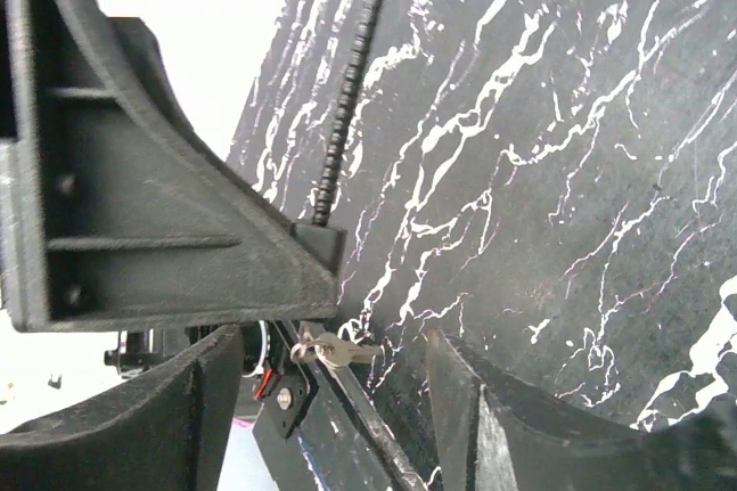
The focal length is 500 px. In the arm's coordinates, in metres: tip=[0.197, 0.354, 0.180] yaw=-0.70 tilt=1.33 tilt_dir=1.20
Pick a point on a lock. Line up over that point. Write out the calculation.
Lock: at (321, 246)
Where the gripper would land: (597, 368)
Gap right in the picture ≈ 0.001 m
Gap up in the picture ≈ 0.028 m
Picture right, in the arm's axes = (cos(yaw), sin(yaw)) = (cos(-0.70), sin(-0.70)) = (0.765, -0.644)
Picture up, in the arm's axes = (-sin(yaw), cos(yaw)) = (0.644, 0.765)
Move = gap right · picture right + gap up · picture up = 0.001 · (0.765, -0.644) + 0.028 · (0.644, 0.765) = (0.019, 0.021) m
Target = tip + move = (0.197, 0.354) + (0.019, 0.021) = (0.216, 0.375) m
Distance to move = √(0.019² + 0.021²) = 0.028 m
Lined up to begin with (within 0.02 m)? 0.028 ≥ 0.02, so no
